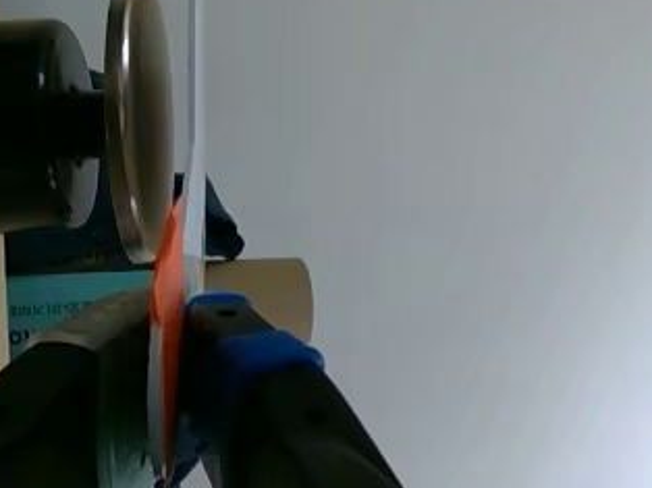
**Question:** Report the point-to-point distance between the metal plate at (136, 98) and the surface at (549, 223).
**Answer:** 1163 mm

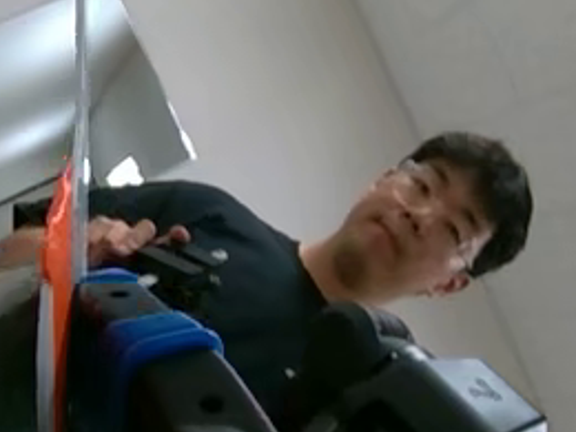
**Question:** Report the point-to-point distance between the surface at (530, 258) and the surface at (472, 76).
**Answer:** 539 mm

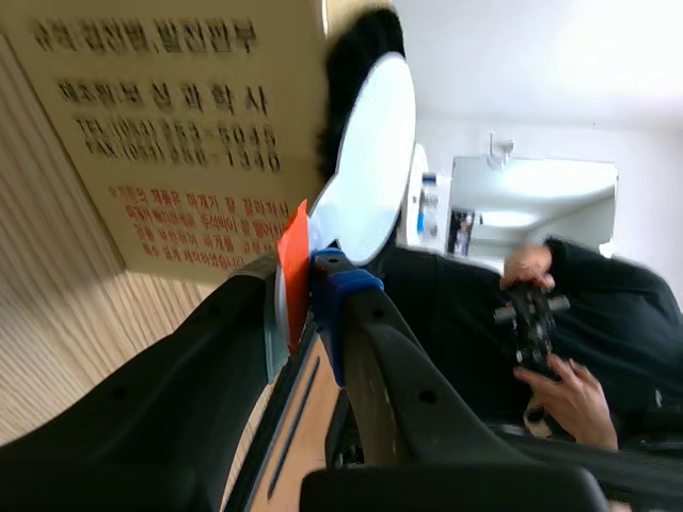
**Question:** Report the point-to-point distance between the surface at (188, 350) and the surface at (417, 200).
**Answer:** 2423 mm

